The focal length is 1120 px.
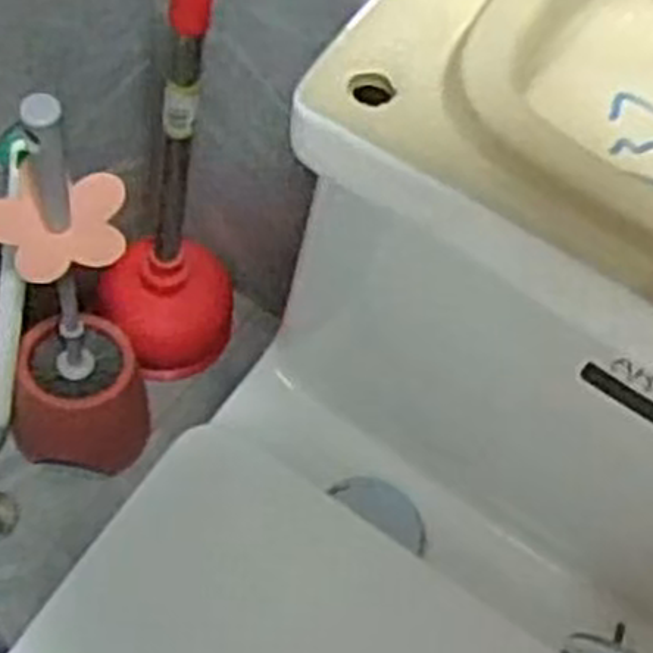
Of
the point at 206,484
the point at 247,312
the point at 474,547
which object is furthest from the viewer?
the point at 247,312

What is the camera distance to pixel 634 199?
0.318m

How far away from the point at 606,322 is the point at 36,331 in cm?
71.4

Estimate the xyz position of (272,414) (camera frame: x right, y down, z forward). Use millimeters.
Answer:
(-33, 53, 679)

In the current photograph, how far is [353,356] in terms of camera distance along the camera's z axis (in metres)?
0.685

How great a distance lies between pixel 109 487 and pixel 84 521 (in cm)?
4.0

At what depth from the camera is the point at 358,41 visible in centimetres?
34.3

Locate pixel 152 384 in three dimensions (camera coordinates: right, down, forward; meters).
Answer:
(-0.170, 0.057, 1.087)

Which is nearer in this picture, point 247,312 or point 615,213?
point 615,213

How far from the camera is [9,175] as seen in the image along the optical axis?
805mm

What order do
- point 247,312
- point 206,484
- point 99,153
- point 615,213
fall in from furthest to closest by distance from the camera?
point 247,312 > point 99,153 > point 206,484 > point 615,213

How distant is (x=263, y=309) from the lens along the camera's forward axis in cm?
111.4

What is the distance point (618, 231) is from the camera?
1.033 ft

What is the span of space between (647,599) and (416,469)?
5.96 inches

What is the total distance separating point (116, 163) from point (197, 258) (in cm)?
12.0

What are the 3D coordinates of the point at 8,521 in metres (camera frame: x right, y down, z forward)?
(-0.293, 0.179, 1.014)

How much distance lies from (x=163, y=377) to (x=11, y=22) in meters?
0.438

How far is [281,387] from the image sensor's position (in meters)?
0.679

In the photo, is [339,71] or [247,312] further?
[247,312]

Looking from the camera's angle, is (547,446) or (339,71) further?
(547,446)

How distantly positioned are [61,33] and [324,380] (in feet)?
1.056

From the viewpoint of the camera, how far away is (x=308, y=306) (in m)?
0.682
